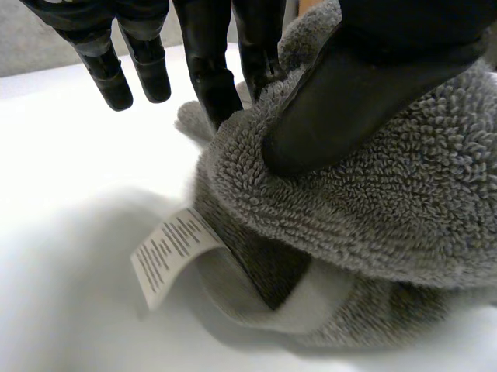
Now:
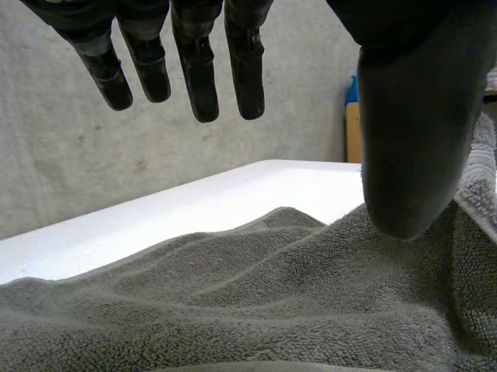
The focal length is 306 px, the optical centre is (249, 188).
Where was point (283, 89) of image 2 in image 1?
out of view
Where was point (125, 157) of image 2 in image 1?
[22, 12]
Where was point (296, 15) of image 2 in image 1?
out of view
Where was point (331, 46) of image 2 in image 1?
out of view
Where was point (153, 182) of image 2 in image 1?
[67, 51]
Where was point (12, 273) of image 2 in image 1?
out of view
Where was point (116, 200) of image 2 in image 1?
[20, 68]
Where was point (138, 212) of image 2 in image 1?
[48, 83]
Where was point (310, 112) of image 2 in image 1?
out of view
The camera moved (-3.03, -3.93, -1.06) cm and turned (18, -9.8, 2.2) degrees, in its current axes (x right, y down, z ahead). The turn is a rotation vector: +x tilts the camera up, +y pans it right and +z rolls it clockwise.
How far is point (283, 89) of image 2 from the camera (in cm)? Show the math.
Same point in image 1: out of view, so can't triangulate
Depth ~ 104.3 cm
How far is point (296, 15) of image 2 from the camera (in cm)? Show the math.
Same point in image 1: out of view, so can't triangulate
Depth ~ 105.4 cm
